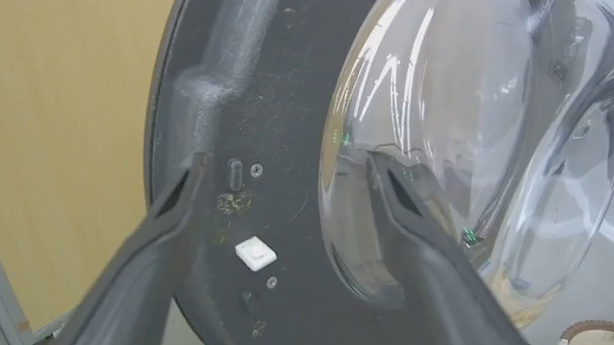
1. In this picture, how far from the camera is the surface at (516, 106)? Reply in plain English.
The surface at (516, 106) sits about 23.8 cm away.
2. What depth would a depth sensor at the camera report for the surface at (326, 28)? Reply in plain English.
It's about 20.9 cm away.
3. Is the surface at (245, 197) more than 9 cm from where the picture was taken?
Yes.
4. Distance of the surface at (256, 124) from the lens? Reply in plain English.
Maybe 20.1 cm.
